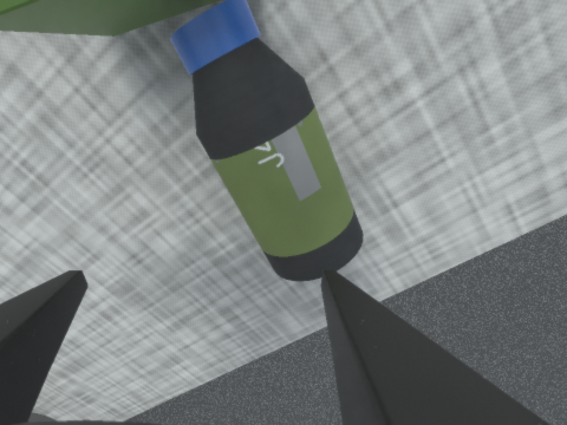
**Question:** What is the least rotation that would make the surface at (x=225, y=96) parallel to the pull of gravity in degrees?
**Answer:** 62

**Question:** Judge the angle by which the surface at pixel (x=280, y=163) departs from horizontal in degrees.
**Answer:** 12

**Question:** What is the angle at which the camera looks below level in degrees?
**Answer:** 62

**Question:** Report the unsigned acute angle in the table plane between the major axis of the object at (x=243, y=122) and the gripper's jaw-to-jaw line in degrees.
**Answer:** 65

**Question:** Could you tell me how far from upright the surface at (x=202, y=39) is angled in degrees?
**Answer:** 81

